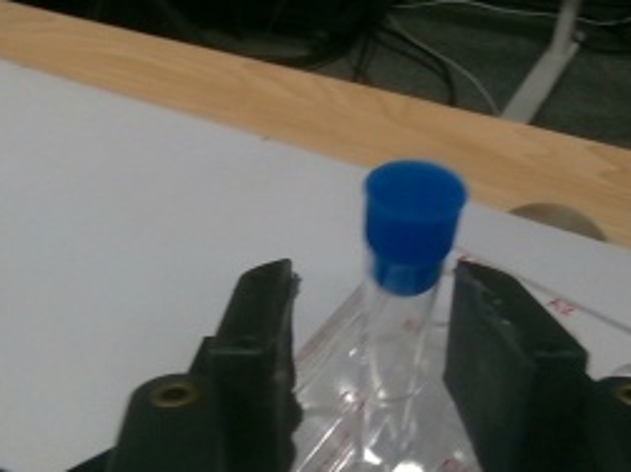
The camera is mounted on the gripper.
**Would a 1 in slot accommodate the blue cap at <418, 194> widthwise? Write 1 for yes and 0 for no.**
1

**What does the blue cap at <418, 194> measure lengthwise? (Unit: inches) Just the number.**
0.8

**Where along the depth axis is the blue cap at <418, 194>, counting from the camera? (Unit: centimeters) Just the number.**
8.6

